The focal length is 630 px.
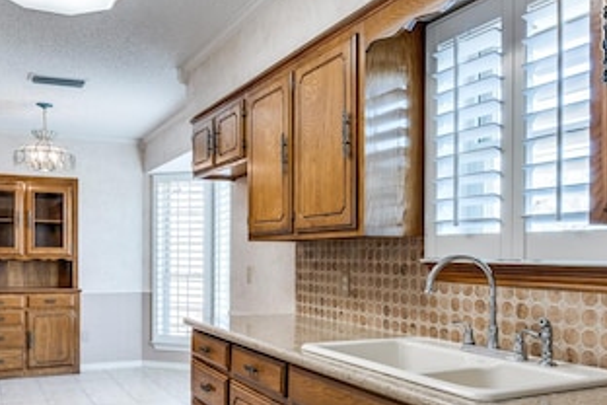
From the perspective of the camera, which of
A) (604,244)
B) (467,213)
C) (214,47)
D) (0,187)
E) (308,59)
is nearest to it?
(604,244)

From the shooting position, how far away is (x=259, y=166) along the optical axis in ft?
10.5

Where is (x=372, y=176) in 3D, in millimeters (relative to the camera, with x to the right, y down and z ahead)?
(257, -94, 2418)

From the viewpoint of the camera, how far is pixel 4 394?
5.44 metres

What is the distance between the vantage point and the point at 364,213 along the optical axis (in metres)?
2.41

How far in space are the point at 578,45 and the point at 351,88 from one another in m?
0.87

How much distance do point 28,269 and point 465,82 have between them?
568cm

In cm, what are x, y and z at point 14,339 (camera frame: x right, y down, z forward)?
(-291, 138, 607)

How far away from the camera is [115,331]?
6.79 meters

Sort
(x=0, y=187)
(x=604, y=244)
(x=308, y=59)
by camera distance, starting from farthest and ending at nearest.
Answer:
(x=0, y=187), (x=308, y=59), (x=604, y=244)

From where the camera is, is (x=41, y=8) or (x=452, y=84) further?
(x=41, y=8)

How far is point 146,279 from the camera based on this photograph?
6.98 meters

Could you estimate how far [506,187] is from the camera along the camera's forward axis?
6.93ft

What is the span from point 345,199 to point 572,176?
873 millimetres

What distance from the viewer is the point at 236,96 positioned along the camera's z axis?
3.51 metres

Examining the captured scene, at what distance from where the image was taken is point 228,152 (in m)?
3.58

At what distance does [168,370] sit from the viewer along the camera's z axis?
663 cm

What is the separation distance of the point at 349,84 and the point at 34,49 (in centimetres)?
246

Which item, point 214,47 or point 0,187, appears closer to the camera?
point 214,47

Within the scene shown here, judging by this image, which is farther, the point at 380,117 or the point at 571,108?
the point at 380,117

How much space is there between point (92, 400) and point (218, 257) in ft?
6.04

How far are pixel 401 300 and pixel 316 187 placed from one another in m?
0.59

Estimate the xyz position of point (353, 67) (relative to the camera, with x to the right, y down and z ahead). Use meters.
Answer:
(0.19, -0.52, 2.49)
